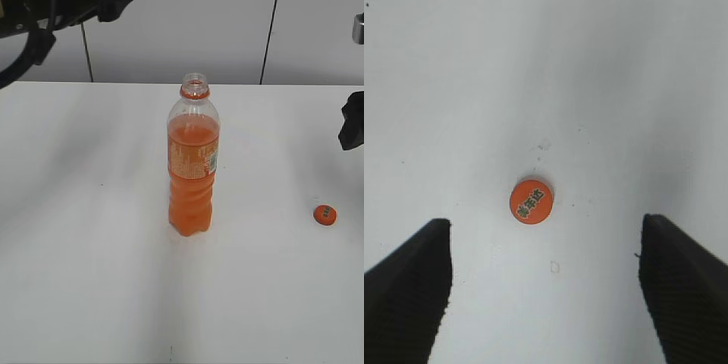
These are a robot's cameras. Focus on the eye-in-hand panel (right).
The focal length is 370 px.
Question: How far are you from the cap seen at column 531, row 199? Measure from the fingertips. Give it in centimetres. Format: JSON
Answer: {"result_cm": 11.8}

